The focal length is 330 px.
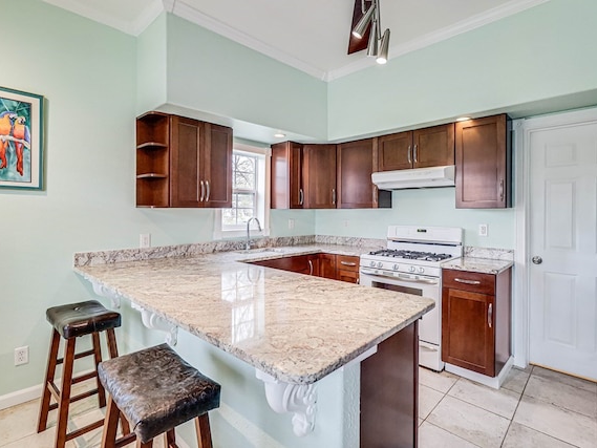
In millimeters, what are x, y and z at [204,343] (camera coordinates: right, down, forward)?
(-491, 622, 1697)

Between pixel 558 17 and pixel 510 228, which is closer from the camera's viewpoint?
pixel 558 17

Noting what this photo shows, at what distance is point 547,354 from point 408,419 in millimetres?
2137

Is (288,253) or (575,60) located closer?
(575,60)

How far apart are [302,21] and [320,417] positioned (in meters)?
2.74

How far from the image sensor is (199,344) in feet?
5.64

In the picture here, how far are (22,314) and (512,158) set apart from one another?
4081 mm

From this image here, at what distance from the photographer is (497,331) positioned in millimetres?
2579

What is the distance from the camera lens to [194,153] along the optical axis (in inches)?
109

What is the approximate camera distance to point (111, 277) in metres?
2.07

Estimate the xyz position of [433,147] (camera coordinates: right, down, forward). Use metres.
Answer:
(1.26, -0.71, 3.02)

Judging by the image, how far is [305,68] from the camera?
3.41 m

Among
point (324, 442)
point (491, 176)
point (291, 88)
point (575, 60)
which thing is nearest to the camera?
point (324, 442)

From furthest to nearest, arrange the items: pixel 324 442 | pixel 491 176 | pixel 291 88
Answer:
pixel 291 88 > pixel 491 176 > pixel 324 442

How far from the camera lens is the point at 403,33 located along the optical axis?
2807 millimetres

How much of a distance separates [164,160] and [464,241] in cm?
286

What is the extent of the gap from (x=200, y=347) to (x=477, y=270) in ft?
6.95

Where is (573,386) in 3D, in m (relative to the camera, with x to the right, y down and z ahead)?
(2.15, 1.27, 2.54)

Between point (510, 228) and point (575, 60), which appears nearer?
point (575, 60)

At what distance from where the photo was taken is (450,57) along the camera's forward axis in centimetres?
279

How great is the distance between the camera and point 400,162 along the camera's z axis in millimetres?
3248

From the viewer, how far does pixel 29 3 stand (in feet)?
7.48

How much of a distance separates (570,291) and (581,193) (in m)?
0.81
